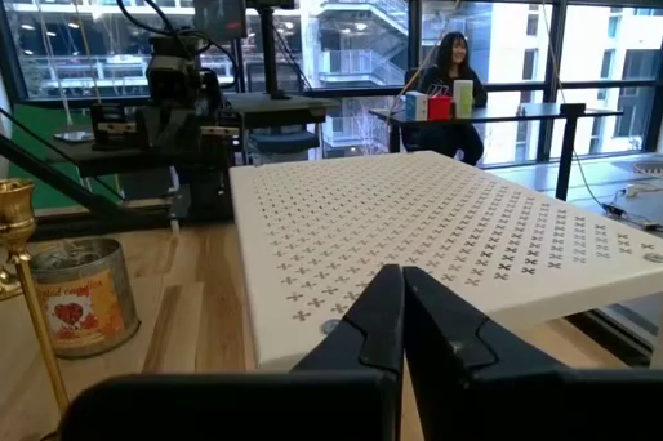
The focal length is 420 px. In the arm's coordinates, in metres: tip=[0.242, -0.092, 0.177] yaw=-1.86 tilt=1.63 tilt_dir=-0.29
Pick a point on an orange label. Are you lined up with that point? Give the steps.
Orange label: at (80, 301)
Going straight down, the gripper lands at: (405, 406)
Gap right in the image ≈ -0.266 m
Gap up in the image ≈ 0.225 m
Image right, in the arm's axes = (cos(yaw), sin(yaw)) = (cos(-1.86), sin(-1.86)) = (-0.285, -0.958)
Image up, in the arm's axes = (-sin(yaw), cos(yaw)) = (0.958, -0.285)
Move = gap right * image right + gap up * image up = -0.266 * (-0.285, -0.958) + 0.225 * (0.958, -0.285) = (0.291, 0.191) m
New position = tip + move = (0.242, -0.092) + (0.291, 0.191) = (0.533, 0.099) m
Distance to move = sqrt(0.291^2 + 0.191^2) = 0.348 m
Lined up (within 0.02 m)? 0.348 >= 0.02, so no
